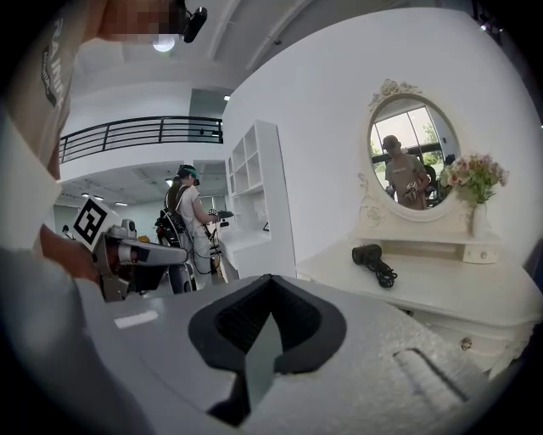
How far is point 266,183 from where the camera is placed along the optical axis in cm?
110.0

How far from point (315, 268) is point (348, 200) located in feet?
1.55

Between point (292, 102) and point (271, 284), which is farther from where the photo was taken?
point (292, 102)

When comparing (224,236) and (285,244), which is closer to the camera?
(285,244)

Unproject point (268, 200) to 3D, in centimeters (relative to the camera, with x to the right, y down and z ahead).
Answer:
(-2.5, -10.9, 110.4)

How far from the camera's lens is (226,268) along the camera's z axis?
144.2 cm

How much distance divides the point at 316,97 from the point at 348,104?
29.0cm

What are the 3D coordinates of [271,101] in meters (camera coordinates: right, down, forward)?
(-0.003, -1.238, 1.150)

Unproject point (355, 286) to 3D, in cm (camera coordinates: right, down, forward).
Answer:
(27.4, 24.0, 34.2)

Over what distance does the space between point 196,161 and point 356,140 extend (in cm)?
294.1

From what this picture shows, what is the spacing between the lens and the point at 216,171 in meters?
3.49

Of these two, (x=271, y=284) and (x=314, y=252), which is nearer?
(x=271, y=284)

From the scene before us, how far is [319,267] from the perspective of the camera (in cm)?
53.3

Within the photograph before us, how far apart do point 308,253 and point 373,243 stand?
64.0cm

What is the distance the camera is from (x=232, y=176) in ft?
5.62

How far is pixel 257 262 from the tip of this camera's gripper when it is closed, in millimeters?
998

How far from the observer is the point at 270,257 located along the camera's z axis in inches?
43.27

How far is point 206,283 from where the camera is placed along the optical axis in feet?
3.53

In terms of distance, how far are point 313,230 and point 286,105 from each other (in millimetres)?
1169

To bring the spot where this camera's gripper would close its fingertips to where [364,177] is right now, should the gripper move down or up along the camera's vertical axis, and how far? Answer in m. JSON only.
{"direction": "up", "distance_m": 0.250}

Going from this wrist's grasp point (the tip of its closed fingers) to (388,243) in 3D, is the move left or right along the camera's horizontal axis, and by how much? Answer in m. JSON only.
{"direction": "right", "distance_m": 0.547}

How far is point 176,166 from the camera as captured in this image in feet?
8.06

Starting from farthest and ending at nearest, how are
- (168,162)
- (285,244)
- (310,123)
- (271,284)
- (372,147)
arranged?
(168,162) → (285,244) → (310,123) → (372,147) → (271,284)

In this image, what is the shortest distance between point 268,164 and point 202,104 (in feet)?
11.72

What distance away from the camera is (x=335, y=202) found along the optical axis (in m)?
0.80

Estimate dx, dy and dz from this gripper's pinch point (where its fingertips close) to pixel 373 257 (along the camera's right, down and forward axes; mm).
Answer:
(397, 116, 290)

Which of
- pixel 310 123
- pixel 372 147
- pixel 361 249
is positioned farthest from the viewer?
pixel 310 123
